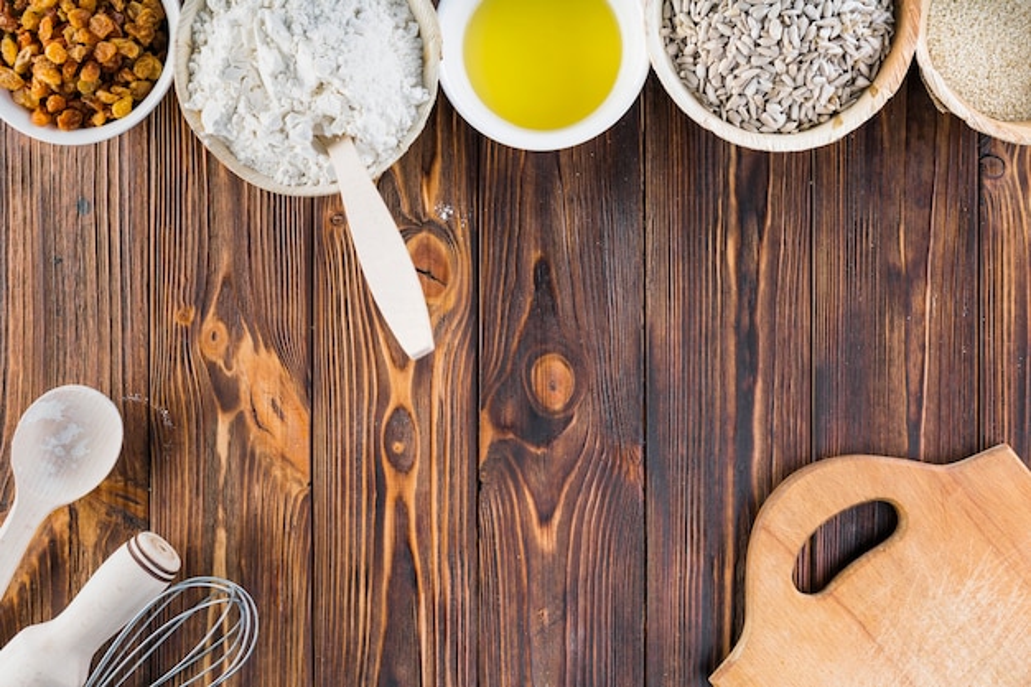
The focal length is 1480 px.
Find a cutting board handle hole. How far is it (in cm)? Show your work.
Pixel: (844, 544)
Opposite edges: (794, 582), (893, 506)
Size in pixels = sqrt((893 - 794)**2 + (582 - 506)**2) = 125 px
Actual size ~ 8.9 cm
Distance from the camera = focal length * actual size / size in pixels = 1480 * 8.9 / 125 = 105.4 cm
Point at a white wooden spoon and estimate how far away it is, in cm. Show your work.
Pixel: (381, 252)
Opposite edges: (336, 139), (422, 356)
Size in pixels = sqrt((422 - 336)**2 + (356 - 139)**2) = 233 px
Actual size ~ 14.7 cm
Distance from the camera = focal length * actual size / size in pixels = 1480 * 14.7 / 233 = 93.4 cm
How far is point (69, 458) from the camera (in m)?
1.029
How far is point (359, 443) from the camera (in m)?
1.059
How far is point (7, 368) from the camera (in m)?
1.057
